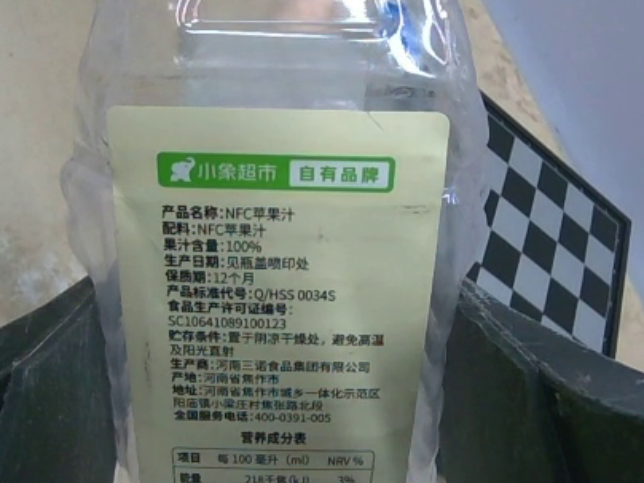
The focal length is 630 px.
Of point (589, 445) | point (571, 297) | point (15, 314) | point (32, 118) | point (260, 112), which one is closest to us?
point (589, 445)

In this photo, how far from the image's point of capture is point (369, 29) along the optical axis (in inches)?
3.66

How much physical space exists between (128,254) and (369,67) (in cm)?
4.7

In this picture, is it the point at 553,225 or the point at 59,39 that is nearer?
the point at 59,39

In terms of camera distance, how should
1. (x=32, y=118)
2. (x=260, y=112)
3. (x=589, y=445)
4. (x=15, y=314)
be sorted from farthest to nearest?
1. (x=32, y=118)
2. (x=15, y=314)
3. (x=260, y=112)
4. (x=589, y=445)

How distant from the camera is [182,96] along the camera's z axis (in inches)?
3.49

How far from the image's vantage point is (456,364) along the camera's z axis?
11.6 cm

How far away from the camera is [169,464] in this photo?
11.4 cm

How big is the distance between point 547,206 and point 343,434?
49.4 cm

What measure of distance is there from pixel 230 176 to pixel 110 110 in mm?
20

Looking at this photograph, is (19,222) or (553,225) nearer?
(19,222)

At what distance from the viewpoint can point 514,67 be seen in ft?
2.084

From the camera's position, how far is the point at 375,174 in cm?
9.4

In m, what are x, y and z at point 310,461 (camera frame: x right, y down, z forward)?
(-0.002, 0.040, 0.117)

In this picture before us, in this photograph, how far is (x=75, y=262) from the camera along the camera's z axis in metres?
0.355

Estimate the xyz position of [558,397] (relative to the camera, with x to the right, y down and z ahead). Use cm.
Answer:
(2.7, 1.8, 7.6)

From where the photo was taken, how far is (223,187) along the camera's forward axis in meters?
0.093

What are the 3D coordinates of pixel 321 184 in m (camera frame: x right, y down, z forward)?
(0.000, -0.009, 0.094)

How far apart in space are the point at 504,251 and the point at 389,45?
447mm

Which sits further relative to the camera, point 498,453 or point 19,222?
point 19,222

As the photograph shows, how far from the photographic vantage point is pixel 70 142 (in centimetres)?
37.2

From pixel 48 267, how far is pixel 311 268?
29.0 cm

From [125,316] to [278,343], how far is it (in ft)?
0.084
